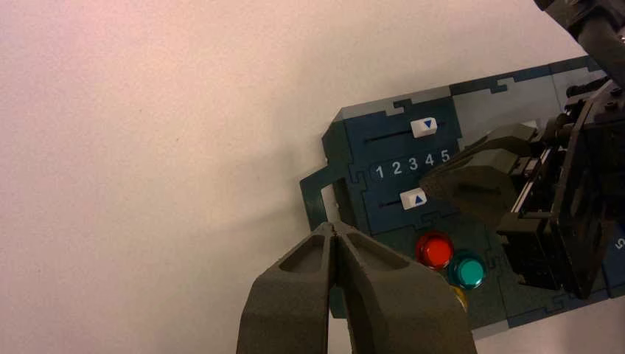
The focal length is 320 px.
Point column 57, row 60 lies at roughly 33.3 cm from the camera.
Looking through the camera, point column 147, row 113 is about 33.7 cm away.
From where the picture was taken, point column 187, row 20 is about 34.7 cm away.
When point column 481, row 314 and point column 29, row 259 are compared by camera distance, the farther is point column 29, row 259.
